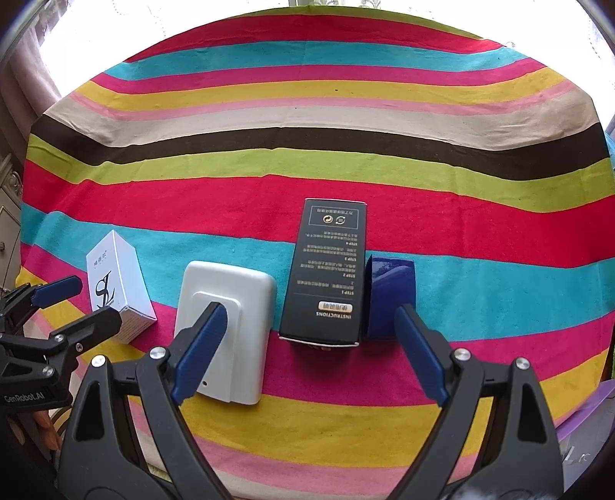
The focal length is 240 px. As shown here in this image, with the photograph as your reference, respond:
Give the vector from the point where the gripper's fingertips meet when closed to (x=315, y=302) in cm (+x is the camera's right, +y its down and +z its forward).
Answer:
(0.1, -0.8, -1.9)

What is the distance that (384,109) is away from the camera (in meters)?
0.26

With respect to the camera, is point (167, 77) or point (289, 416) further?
point (167, 77)

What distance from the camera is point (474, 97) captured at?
0.776 feet

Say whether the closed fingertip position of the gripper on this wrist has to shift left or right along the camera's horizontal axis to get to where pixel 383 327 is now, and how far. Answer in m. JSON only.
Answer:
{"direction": "right", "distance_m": 0.037}

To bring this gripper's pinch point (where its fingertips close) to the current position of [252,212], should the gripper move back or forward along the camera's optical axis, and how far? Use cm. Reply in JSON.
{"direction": "forward", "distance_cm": 6.1}

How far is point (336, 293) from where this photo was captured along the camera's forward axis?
112 mm

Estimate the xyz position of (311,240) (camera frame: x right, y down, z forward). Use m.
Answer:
(0.000, 0.000, 0.127)

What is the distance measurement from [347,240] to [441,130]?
0.744 feet

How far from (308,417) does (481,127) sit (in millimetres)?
356

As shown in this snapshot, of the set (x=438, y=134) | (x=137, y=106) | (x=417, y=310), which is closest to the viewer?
(x=417, y=310)

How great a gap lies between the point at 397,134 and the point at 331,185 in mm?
115

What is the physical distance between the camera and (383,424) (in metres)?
0.10

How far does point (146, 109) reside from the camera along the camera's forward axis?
306 mm

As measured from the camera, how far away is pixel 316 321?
0.11 metres

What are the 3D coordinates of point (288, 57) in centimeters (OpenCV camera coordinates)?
(-3.8, -31.4, 31.5)

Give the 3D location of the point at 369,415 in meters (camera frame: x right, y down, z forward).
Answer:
(0.034, 0.103, 0.109)

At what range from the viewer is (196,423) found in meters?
0.11

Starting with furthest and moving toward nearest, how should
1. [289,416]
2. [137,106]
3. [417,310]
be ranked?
[137,106], [417,310], [289,416]

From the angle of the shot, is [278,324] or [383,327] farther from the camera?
[278,324]

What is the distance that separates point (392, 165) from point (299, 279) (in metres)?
0.15

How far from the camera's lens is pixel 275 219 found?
0.18 meters

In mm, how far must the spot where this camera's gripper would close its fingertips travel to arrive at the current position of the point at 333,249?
34

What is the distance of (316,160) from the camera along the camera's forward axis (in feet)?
0.72

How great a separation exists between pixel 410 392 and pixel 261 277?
115 mm

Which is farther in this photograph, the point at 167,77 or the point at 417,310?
the point at 167,77

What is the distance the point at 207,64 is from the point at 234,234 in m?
0.38
